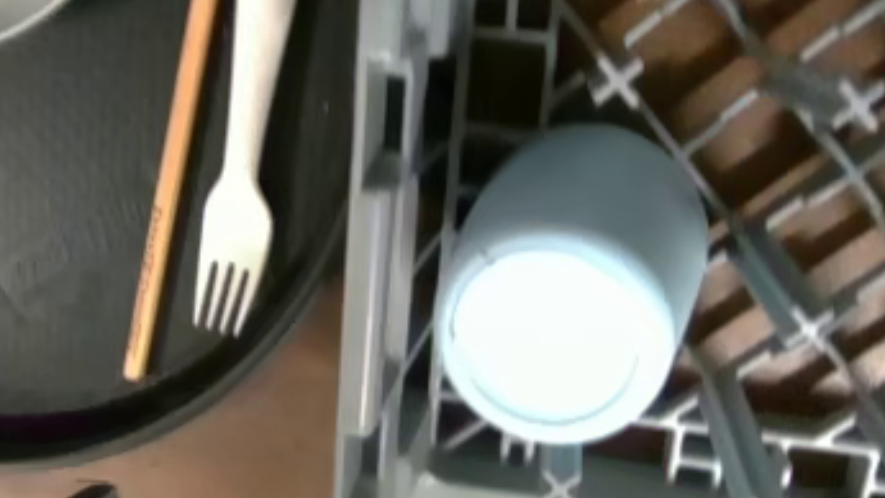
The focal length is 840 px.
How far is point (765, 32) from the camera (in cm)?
26.7
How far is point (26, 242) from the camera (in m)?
0.322
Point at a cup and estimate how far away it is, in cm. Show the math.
Location: (581, 247)
Opposite edges: (458, 242), (687, 326)
Size in the image = √((687 - 458)² + (326 - 242)²) = 244 px
Physical size ≈ 5.7 cm
Distance from the camera = focal length × physical size / size in the image = 840 × 5.7 / 244 = 19.6 cm
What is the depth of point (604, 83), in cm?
26.0
